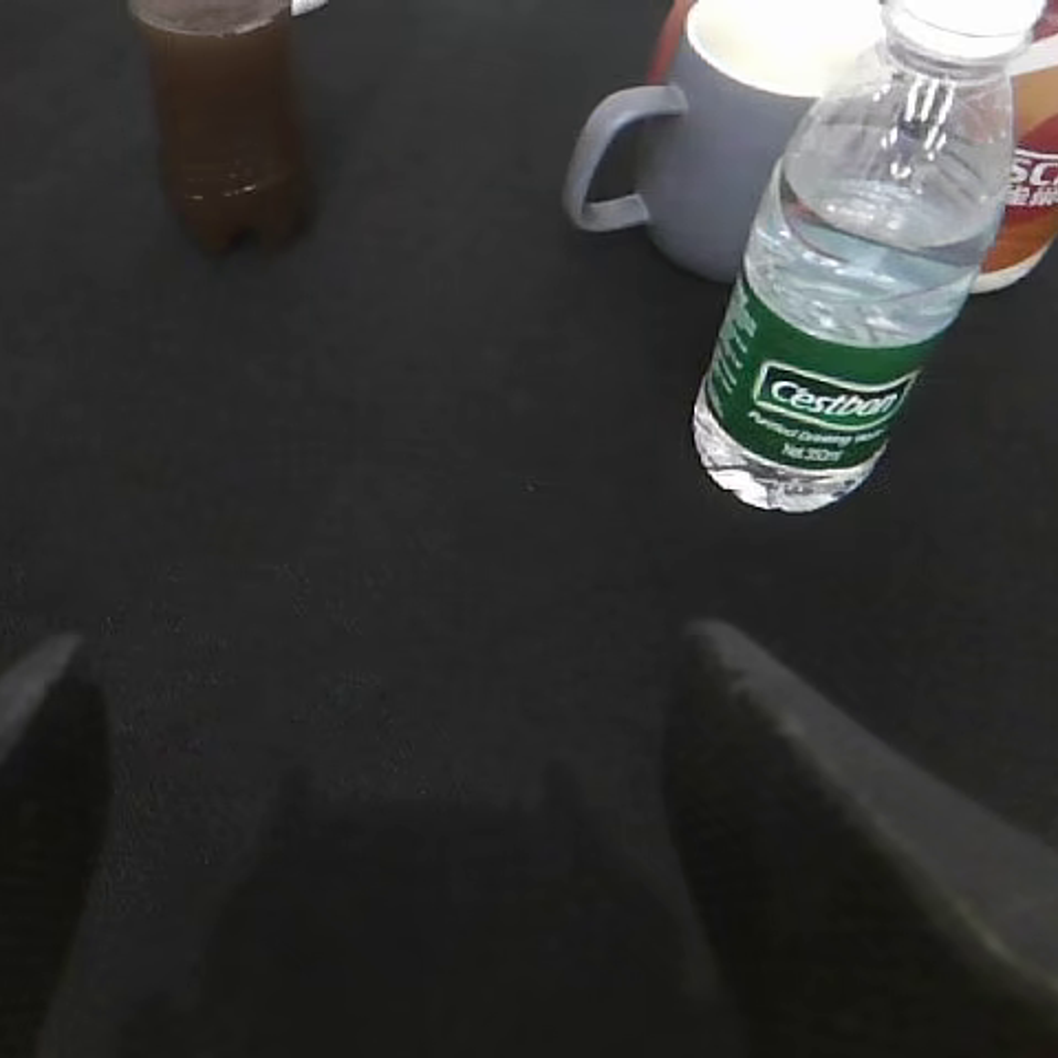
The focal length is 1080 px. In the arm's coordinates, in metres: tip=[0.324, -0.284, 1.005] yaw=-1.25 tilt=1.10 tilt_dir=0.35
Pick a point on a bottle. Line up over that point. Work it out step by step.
Bottle: pixel (884, 199)
Going straight down, the gripper lands at: (425, 1051)
Gap right in the picture: about 0.122 m
Gap up in the picture: about 0.166 m
Picture right, in the arm's axes = (cos(yaw), sin(yaw)) = (cos(-1.25), sin(-1.25)) = (0.315, -0.949)
Picture up, in the arm's axes = (-sin(yaw), cos(yaw)) = (0.949, 0.315)
Move = gap right * picture right + gap up * picture up = 0.122 * (0.315, -0.949) + 0.166 * (0.949, 0.315) = (0.196, -0.063) m
Target = tip + move = (0.324, -0.284) + (0.196, -0.063) = (0.520, -0.347) m
Distance to move = sqrt(0.196^2 + (-0.063)^2) = 0.206 m
Lined up to begin with (within 0.02 m)? 0.206 >= 0.02, so no
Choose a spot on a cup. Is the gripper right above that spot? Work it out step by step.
Cup: pixel (752, 65)
Going straight down, the gripper lands at: (425, 1051)
Gap right in the picture: about 0.116 m
Gap up in the picture: about 0.267 m
Picture right, in the arm's axes = (cos(yaw), sin(yaw)) = (cos(-1.25), sin(-1.25)) = (0.315, -0.949)
Picture up, in the arm's axes = (-sin(yaw), cos(yaw)) = (0.949, 0.315)
Move = gap right * picture right + gap up * picture up = 0.116 * (0.315, -0.949) + 0.267 * (0.949, 0.315) = (0.290, -0.026) m
Target = tip + move = (0.324, -0.284) + (0.290, -0.026) = (0.614, -0.310) m
Distance to move = sqrt(0.290^2 + (-0.026)^2) = 0.291 m
Lined up (within 0.02 m)? 0.291 >= 0.02, so no
